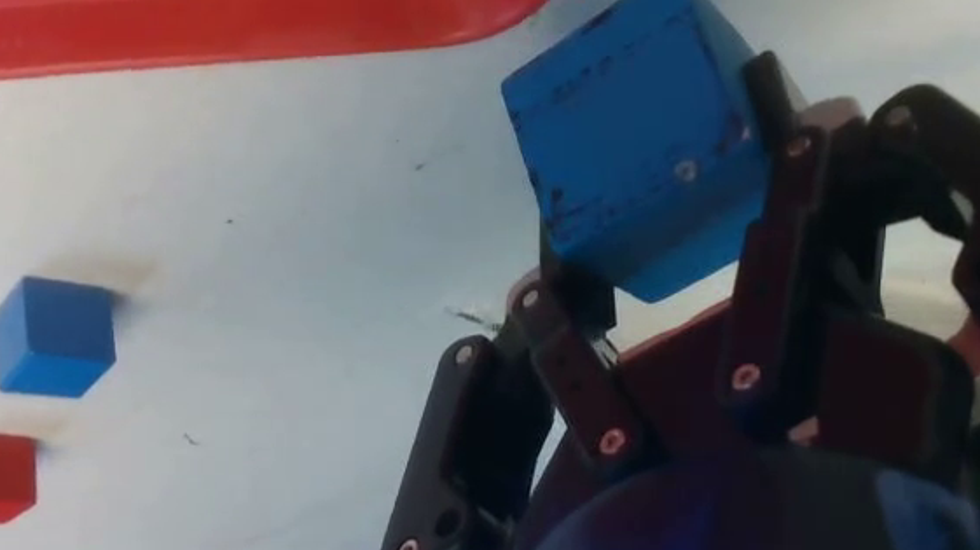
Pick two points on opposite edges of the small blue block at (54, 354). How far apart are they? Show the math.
Physical span ~ 3.8 cm
Edges: (54, 281), (54, 395)
Apparent span = 395 - 281 = 114 px
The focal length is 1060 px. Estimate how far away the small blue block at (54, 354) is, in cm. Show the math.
Distance = focal length * physical span / apparent span = 1060 * 3.8 / 114 = 35.3 cm
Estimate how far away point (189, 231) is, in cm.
34.3
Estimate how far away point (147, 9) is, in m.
0.248
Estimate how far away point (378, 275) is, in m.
0.395
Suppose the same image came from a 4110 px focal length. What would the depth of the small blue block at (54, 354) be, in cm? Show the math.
Distance = focal length * physical span / apparent span = 4110 * 3.8 / 114 = 137.0 cm
